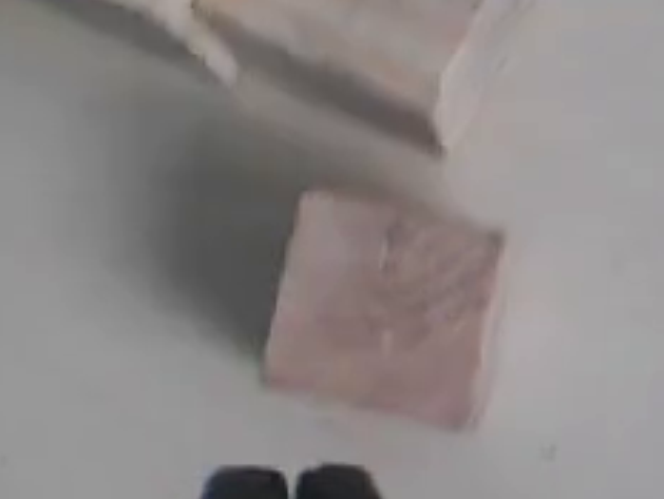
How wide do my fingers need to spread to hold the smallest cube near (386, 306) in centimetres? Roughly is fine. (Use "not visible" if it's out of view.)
~4 centimetres.
